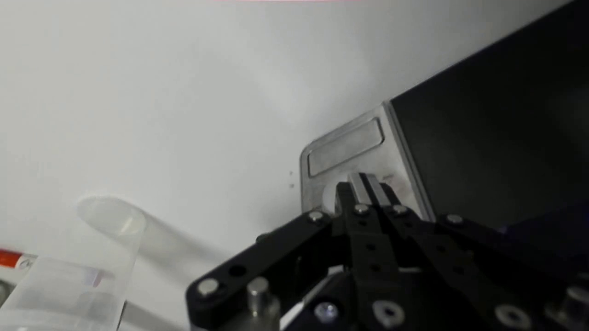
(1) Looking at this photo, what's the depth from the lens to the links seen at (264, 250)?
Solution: 10.3 cm.
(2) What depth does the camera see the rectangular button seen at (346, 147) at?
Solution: 22.9 cm.
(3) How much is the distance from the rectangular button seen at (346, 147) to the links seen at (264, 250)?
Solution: 14.1 cm.
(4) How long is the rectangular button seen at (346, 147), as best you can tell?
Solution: 6.1 cm.
